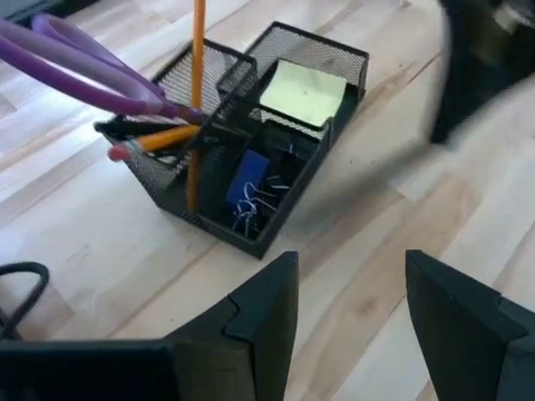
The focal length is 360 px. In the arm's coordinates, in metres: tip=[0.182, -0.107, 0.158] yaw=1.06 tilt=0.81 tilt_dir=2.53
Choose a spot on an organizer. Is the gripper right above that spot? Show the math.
Organizer: at (252, 140)
Where the gripper would land: (309, 333)
Gap right in the image ≈ -0.052 m
Gap up in the image ≈ 0.148 m
Image right, in the arm's axes = (cos(yaw), sin(yaw)) = (cos(1.06), sin(1.06)) = (0.489, 0.872)
Image up, in the arm's axes = (-sin(yaw), cos(yaw)) = (-0.872, 0.489)
Move = gap right * image right + gap up * image up = -0.052 * (0.489, 0.872) + 0.148 * (-0.872, 0.489) = (-0.154, 0.027) m
Target = tip + move = (0.182, -0.107) + (-0.154, 0.027) = (0.028, -0.080) m
Distance to move = sqrt((-0.154)^2 + 0.027^2) = 0.156 m
Lined up (within 0.02 m)? 0.156 >= 0.02, so no
